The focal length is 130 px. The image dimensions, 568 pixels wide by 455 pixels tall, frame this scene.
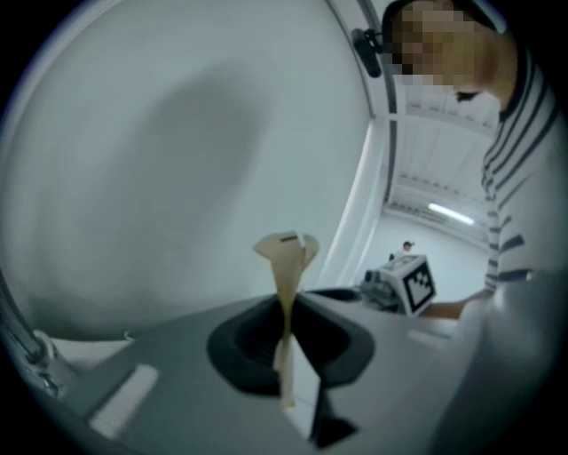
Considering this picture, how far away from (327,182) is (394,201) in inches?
148.79

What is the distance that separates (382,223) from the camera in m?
3.374

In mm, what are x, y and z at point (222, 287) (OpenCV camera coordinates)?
(-190, 178, 358)

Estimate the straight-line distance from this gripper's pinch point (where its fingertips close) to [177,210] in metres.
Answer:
0.263

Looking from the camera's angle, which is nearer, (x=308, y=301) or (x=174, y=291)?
(x=308, y=301)

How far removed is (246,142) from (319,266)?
993mm

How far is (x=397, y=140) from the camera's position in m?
1.297

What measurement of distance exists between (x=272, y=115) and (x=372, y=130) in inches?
55.49

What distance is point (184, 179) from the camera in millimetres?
214

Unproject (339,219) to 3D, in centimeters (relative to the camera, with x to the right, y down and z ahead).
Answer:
(43.7, -7.3, 104.9)

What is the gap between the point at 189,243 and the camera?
0.257 m

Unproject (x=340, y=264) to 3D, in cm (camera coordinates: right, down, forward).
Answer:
(46.5, 31.2, 107.9)

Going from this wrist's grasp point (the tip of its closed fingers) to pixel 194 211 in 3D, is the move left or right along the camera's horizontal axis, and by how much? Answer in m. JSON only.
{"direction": "left", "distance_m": 0.200}

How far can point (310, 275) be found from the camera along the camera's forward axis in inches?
36.90

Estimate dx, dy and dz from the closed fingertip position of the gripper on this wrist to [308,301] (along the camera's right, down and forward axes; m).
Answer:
(0.008, -0.001, -0.022)

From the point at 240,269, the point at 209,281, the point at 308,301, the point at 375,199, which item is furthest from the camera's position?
the point at 375,199

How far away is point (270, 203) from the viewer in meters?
0.417

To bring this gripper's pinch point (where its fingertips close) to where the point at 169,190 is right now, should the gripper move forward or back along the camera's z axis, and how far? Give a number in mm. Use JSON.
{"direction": "forward", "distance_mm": 89}

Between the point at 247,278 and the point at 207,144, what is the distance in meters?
0.402

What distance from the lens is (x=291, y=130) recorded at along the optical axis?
0.381 metres

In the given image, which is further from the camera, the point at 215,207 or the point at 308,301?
the point at 215,207

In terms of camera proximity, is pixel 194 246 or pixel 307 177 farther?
pixel 307 177

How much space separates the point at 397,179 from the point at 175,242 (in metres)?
3.112

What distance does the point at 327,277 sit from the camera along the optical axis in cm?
111.4

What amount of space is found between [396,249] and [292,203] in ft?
13.127

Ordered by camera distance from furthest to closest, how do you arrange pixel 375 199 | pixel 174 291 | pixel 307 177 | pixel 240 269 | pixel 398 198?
pixel 398 198
pixel 375 199
pixel 307 177
pixel 240 269
pixel 174 291

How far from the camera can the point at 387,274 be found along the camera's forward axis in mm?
159
